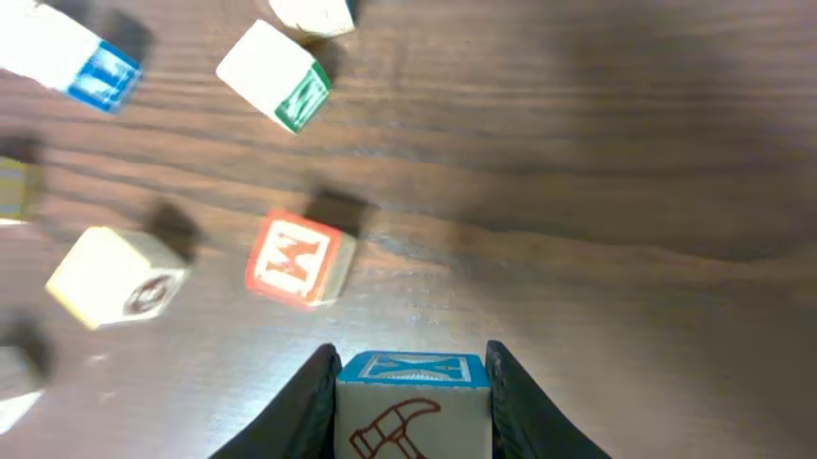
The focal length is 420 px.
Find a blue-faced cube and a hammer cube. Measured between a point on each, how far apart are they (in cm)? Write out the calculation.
Blue-faced cube: pixel (412, 412), depth ≈ 7.4 cm
Hammer cube: pixel (120, 274), depth ≈ 16.4 cm
Offset across the image ≈ 11.6 cm
Depth offset = 16.4 - 7.4 = 9.0 cm
Total distance = √(offset across the image² + depth offset²) = √(11.6² + 9.0²) = 14.7 cm
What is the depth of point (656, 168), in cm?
17.8
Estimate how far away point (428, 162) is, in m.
0.19
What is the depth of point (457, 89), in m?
0.19
